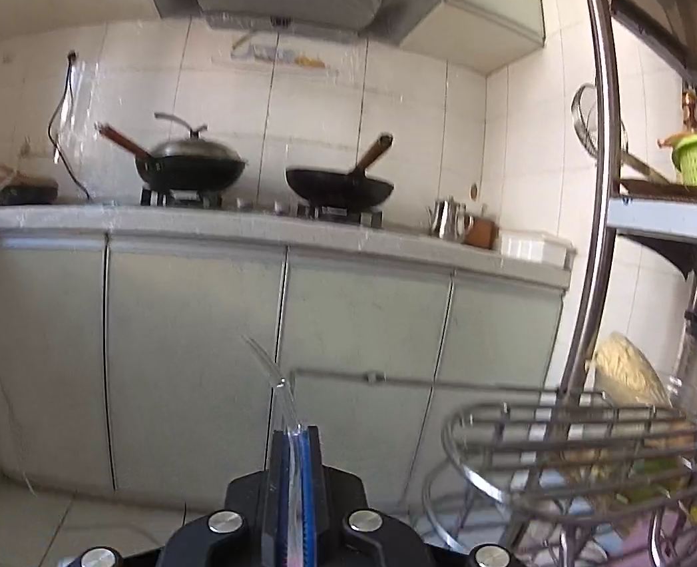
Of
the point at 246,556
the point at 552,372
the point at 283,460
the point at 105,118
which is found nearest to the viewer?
the point at 246,556

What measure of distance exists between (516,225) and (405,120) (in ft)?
1.822

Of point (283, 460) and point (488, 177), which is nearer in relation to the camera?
point (283, 460)

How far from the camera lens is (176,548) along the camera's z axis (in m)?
0.059

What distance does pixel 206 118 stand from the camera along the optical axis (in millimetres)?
1288

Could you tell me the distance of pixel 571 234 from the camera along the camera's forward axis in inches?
41.51

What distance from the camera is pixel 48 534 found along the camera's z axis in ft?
2.148

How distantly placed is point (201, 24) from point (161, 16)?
0.513ft

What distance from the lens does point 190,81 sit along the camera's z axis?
125.3cm

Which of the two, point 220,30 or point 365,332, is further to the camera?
point 220,30

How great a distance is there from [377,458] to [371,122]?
1.124 metres

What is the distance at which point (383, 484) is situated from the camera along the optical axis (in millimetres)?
1013

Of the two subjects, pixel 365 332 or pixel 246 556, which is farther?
pixel 365 332

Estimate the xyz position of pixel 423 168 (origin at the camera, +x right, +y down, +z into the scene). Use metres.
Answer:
(0.287, -0.436, 1.496)

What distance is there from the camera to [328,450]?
95.7cm

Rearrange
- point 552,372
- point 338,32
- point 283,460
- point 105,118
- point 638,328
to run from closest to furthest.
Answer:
point 283,460
point 638,328
point 552,372
point 105,118
point 338,32

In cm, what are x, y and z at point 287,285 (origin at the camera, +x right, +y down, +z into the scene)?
(-13.0, 0.4, 87.2)

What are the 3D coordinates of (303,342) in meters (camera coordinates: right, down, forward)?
(-0.098, 0.129, 0.899)

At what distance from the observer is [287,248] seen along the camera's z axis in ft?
2.824

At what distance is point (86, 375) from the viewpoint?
2.571 ft

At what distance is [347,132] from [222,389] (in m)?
0.995

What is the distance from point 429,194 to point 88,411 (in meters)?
1.327

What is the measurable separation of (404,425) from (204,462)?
0.514m
